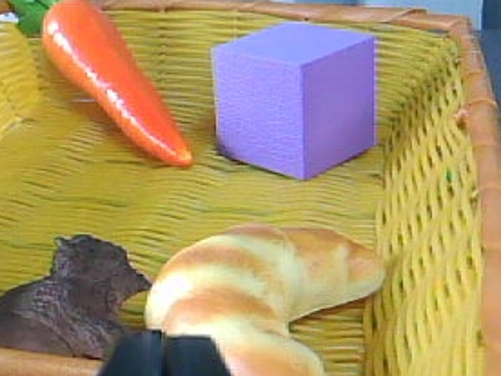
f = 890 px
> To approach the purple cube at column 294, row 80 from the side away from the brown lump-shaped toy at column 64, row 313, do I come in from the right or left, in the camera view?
right
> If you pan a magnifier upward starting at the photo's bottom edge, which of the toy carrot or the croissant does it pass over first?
the croissant
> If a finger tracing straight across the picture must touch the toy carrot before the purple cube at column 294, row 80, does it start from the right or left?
left
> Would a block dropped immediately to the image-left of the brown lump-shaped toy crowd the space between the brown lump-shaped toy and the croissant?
no
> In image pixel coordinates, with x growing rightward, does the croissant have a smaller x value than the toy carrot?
no
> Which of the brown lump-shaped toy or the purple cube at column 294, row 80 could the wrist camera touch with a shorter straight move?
the brown lump-shaped toy
